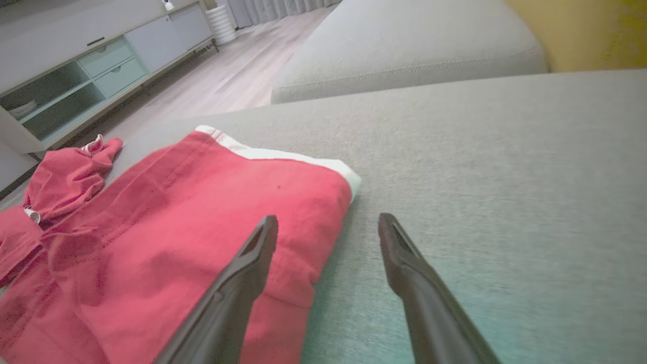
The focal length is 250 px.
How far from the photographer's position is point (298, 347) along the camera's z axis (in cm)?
12.4

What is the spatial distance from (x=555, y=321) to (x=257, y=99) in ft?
5.152

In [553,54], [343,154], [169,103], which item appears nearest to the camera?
[343,154]

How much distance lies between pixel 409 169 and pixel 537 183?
0.272 feet

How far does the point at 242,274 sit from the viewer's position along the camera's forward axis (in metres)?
0.076

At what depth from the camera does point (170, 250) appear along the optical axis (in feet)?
0.395

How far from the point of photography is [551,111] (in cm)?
20.7

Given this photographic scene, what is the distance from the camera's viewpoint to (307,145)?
26.4cm

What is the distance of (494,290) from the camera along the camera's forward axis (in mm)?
127

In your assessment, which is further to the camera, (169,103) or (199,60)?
(199,60)

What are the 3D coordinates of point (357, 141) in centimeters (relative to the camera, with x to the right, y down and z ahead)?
(3.3, -6.0, 24.5)

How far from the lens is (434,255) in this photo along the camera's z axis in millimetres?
147

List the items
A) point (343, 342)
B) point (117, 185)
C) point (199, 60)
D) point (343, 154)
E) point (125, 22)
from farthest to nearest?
point (199, 60) > point (125, 22) > point (343, 154) > point (117, 185) > point (343, 342)

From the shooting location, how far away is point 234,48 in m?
2.659

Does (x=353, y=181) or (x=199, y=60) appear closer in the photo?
(x=353, y=181)

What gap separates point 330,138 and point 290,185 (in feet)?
0.407

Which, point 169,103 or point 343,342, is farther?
point 169,103

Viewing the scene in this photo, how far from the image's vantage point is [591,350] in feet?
0.332

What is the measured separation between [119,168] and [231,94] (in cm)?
144.7

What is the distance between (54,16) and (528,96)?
288.8 cm

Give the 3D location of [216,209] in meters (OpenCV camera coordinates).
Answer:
(-0.062, 0.004, 0.144)

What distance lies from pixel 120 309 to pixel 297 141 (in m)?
0.212

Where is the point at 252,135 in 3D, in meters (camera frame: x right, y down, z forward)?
(-0.091, -0.085, 0.318)
